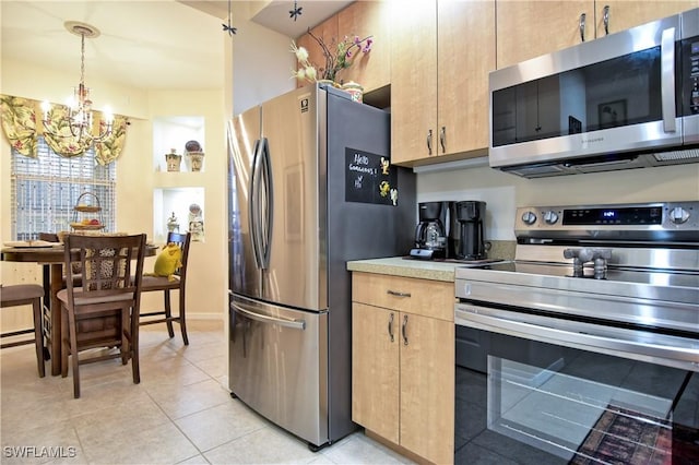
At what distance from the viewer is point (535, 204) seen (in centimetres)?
186

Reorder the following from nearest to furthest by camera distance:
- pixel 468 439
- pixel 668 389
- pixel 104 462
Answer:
pixel 668 389 → pixel 468 439 → pixel 104 462

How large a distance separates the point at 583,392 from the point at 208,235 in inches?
164

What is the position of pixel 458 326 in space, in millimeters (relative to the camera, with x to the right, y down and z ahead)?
(428, 372, 1491)

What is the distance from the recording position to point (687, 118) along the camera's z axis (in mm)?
1193

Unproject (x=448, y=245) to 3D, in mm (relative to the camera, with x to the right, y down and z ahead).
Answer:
(517, 66, 1978)

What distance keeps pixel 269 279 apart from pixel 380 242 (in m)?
0.64

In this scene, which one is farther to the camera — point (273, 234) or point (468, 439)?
point (273, 234)

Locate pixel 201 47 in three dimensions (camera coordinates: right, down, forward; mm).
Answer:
(-1325, -1658, 3389)

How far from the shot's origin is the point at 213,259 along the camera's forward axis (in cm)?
451

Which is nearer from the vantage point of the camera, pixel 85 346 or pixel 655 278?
pixel 655 278

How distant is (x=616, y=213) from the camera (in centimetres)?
157

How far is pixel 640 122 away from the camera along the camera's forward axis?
1284 millimetres

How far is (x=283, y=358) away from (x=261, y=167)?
102 cm

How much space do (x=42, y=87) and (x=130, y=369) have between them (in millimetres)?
3008

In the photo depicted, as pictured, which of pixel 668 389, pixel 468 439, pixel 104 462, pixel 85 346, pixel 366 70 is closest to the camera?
pixel 668 389

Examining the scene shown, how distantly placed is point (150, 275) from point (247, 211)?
7.09 ft

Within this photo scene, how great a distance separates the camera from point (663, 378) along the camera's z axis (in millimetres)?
1046

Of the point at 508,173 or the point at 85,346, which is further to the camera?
the point at 85,346

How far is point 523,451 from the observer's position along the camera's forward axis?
1.32m

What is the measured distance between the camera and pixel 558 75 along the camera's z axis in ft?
4.77

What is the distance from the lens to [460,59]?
70.0 inches

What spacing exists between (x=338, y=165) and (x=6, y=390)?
107 inches
